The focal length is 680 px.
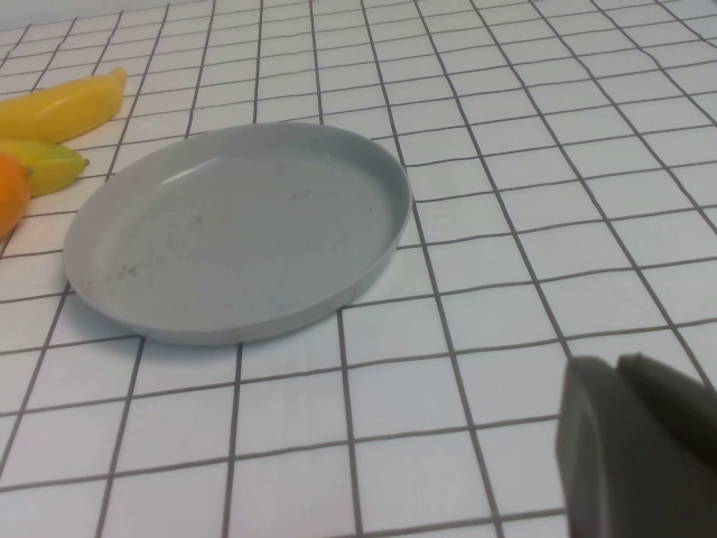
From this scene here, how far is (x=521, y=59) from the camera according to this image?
52.8 centimetres

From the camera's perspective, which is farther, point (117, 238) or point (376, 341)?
point (117, 238)

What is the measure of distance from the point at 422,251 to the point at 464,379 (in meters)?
0.09

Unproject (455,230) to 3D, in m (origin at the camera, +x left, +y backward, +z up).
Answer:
(-0.055, -0.374, 0.029)

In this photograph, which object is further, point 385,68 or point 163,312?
point 385,68

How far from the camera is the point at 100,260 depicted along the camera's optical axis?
380 millimetres

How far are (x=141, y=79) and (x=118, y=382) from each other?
347 mm

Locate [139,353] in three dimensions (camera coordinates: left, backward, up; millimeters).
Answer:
(104, -328, -34)

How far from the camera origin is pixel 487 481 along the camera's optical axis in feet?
0.84

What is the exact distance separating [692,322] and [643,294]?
0.083 feet

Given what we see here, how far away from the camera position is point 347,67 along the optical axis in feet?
1.81

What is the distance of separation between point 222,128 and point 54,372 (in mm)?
233

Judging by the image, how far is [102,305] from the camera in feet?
1.13

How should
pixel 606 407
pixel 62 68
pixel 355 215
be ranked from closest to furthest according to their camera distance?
pixel 606 407, pixel 355 215, pixel 62 68

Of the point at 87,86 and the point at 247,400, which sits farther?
the point at 87,86

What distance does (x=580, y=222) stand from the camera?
14.46 inches

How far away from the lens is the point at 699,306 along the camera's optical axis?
312 millimetres

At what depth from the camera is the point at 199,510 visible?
259 mm

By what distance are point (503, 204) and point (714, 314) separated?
125 mm

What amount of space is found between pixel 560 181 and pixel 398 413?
192mm

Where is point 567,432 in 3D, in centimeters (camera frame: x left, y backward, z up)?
(-3.6, -11.6, -2.5)

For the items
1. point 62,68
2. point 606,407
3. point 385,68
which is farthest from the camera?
point 62,68

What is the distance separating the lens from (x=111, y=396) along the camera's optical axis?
0.31 m
